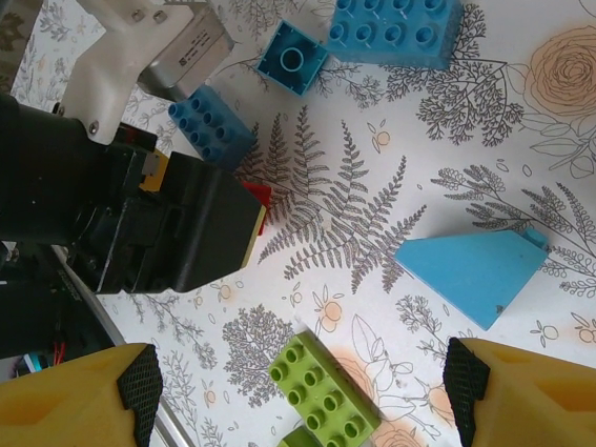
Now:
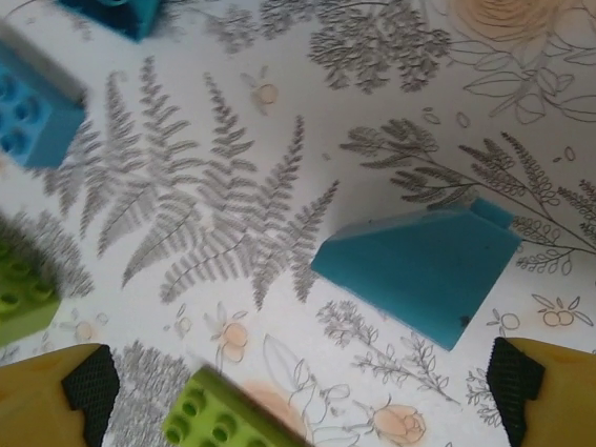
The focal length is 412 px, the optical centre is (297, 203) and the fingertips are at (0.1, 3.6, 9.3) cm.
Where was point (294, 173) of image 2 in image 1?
[394, 196]
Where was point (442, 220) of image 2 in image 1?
[491, 235]
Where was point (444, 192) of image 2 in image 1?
[506, 223]
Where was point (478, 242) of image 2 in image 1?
[516, 252]
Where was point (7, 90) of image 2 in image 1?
[213, 119]
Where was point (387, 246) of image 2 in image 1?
[449, 248]
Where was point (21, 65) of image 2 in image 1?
[222, 104]
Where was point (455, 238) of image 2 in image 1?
[499, 247]
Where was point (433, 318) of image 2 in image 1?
[476, 303]
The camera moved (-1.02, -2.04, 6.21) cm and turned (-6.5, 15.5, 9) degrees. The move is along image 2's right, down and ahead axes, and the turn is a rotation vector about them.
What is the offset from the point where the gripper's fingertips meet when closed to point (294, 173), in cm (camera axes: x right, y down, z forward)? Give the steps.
Same point in image 1: (394, 196)
Lens distortion: small
With the camera's turn undone = (394, 196) rotated by (6.5, -15.5, -9) degrees = (276, 143)
Disparity in y = 143 − 173 = -30 px
Pixels from centre = 143 − 203 = -60 px
Depth = (focal length × move down − pixels from centre × move ahead) ÷ disparity = (412 × (-2.04) − (-60) × 6.21) ÷ (-30) = (-840.48 − (-372.6)) ÷ (-30) = -467.88 ÷ (-30) = 15.6 cm
Right of the camera = (x − centre x) × depth ÷ focal length = (294 − 297) × 15.6 ÷ 412 = -0.1 cm
Down from the camera = (y − centre y) × depth ÷ focal length = (173 − 203) × 15.6 ÷ 412 = -1.1 cm
From the fingertips = (right, down, depth) − fingertips = (-0.1, -1.1, 15.6) − (0.1, 3.6, 9.3) = (-0.2, -4.7, 6.3) cm
Would the fingertips close on that exact spot? no
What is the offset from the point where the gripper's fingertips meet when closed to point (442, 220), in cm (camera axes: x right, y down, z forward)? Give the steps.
Same point in image 1: (491, 235)
Lens distortion: small
With the camera's turn undone = (491, 235) rotated by (6.5, -15.5, -9) degrees = (367, 167)
Disparity in x = 367 − 442 = -75 px
Pixels from centre = 367 − 297 = 70 px
Depth = (focal length × move right − pixels from centre × move ahead) ÷ disparity = (412 × (-1.02) − 70 × 6.21) ÷ (-75) = (-420.24 − 434.7) ÷ (-75) = -854.94 ÷ (-75) = 11.4 cm
Right of the camera = (x − centre x) × depth ÷ focal length = (442 − 297) × 11.4 ÷ 412 = 4.0 cm
Down from the camera = (y − centre y) × depth ÷ focal length = (220 − 203) × 11.4 ÷ 412 = 0.5 cm
From the fingertips = (right, down, depth) − fingertips = (4.0, 0.5, 11.4) − (0.1, 3.6, 9.3) = (3.9, -3.1, 2.1) cm
Would the fingertips close on that exact spot? no
